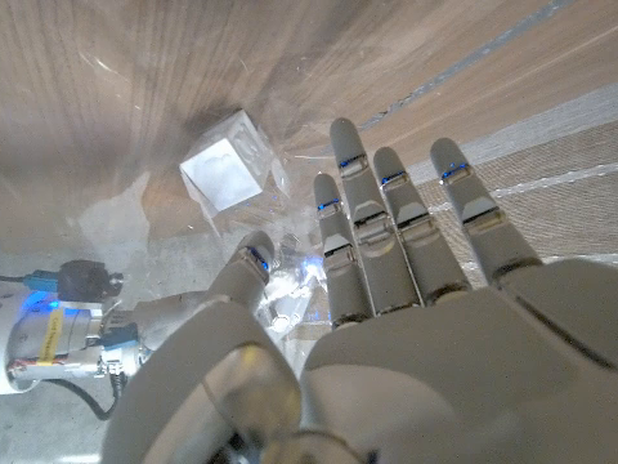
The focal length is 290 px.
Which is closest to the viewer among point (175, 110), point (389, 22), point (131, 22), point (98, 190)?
point (131, 22)

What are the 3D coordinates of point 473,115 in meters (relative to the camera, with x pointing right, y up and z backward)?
(0.218, 0.142, -0.389)

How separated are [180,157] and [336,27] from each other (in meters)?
0.231

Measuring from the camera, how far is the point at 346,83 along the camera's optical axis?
0.255m

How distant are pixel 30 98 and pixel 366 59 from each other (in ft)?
0.793

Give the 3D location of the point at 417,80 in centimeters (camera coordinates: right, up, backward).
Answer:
(10.2, 13.0, -27.4)

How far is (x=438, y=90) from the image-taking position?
0.987ft

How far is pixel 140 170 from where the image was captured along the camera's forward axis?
0.358m

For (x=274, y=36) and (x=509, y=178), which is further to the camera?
(x=509, y=178)

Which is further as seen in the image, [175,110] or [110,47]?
[175,110]

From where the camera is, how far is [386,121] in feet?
1.166

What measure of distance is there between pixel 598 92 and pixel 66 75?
0.572 metres

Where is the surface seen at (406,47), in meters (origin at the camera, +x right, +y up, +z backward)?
(0.073, 0.128, -0.221)

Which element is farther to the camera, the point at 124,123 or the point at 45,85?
the point at 124,123

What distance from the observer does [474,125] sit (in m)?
0.432

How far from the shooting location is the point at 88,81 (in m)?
0.192

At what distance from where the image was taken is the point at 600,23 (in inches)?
9.53

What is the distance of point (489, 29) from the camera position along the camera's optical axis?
0.221 meters

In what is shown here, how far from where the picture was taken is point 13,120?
0.216 metres

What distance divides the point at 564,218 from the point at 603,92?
0.499ft

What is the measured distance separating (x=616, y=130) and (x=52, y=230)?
924 millimetres

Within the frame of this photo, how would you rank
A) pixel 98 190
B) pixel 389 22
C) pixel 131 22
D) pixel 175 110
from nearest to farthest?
pixel 131 22
pixel 389 22
pixel 175 110
pixel 98 190

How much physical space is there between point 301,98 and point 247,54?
75 mm
